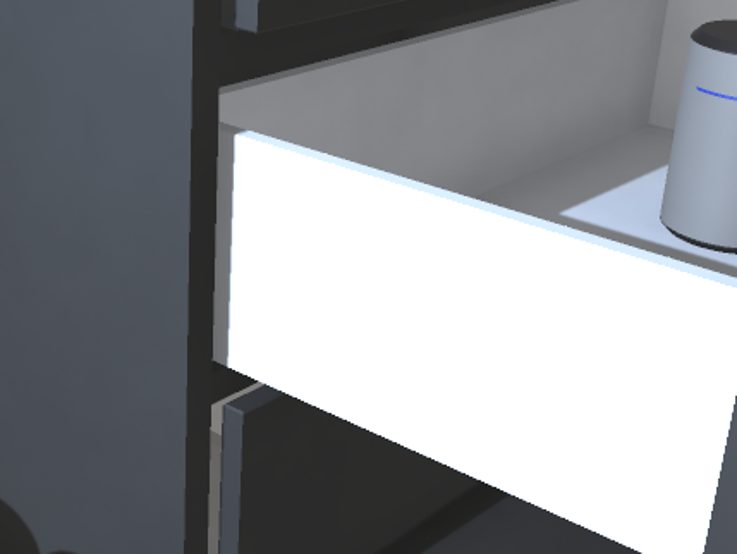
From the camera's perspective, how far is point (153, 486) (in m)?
0.587

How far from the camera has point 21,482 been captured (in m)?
0.652

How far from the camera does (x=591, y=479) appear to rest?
1.551ft

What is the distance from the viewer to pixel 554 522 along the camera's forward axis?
2.540 feet

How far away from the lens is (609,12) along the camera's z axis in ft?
2.798

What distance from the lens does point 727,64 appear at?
693mm

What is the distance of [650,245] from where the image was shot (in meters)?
0.732

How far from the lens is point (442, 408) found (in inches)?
19.89

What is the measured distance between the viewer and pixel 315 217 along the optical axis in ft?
1.700
